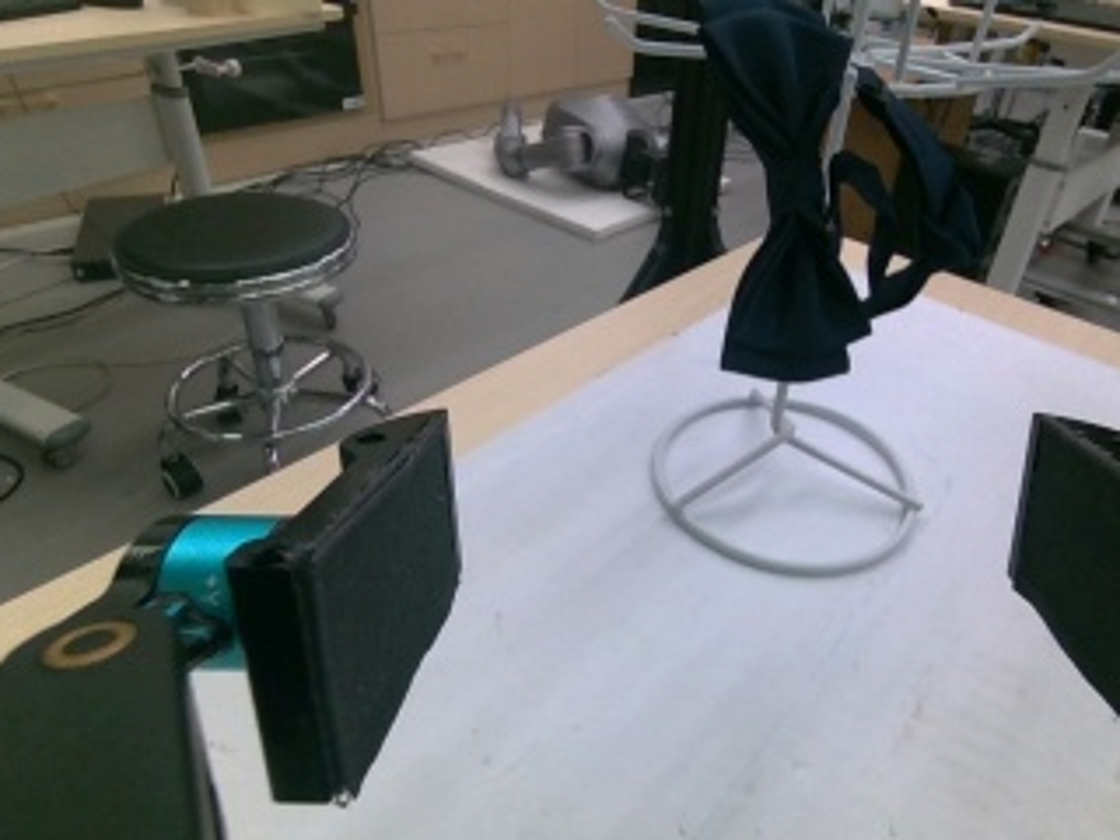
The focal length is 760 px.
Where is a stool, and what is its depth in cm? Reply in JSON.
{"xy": [243, 250], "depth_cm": 103.3}
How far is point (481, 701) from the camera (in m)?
0.277
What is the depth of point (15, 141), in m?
1.359
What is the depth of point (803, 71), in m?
0.221
